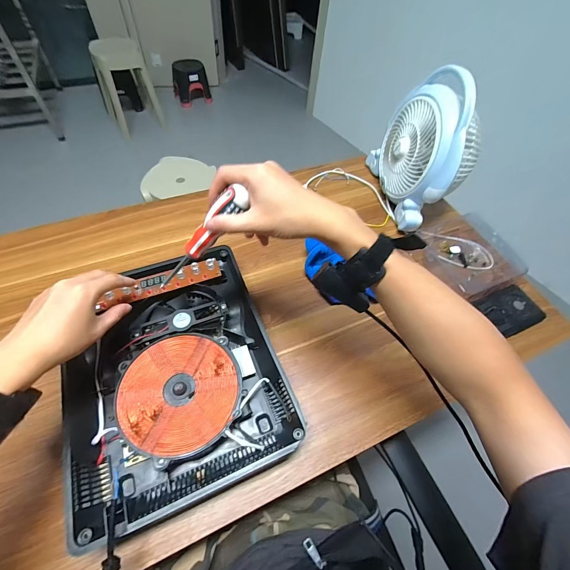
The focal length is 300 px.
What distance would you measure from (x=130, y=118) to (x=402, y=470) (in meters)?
2.608

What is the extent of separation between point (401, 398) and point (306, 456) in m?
0.173

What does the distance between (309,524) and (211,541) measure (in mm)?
160

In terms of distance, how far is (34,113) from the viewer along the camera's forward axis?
186.0 cm

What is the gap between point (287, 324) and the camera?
1.701ft

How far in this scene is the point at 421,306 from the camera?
29.1 centimetres

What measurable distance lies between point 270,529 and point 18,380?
441 mm

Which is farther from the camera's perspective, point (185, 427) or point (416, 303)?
point (185, 427)

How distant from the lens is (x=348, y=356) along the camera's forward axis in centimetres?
49.4

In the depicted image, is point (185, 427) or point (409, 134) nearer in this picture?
point (185, 427)

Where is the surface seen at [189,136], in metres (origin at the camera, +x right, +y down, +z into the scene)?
(-0.784, -1.224, 2.481)

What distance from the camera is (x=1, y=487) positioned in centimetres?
37.2

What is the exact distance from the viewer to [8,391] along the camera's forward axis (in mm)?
273

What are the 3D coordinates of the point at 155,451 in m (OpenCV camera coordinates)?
(-0.153, 0.196, 0.357)

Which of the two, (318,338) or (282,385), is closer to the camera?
(282,385)

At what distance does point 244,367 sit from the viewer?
1.641ft

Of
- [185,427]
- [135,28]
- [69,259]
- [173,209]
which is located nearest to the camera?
[185,427]

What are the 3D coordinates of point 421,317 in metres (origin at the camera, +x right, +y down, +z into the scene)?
(0.132, 0.031, 0.293)

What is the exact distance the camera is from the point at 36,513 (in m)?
0.358

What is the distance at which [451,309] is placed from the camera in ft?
0.932

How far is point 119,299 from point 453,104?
0.659m

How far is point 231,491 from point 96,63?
2333 mm

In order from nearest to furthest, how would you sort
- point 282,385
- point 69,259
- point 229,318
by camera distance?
point 282,385 → point 229,318 → point 69,259
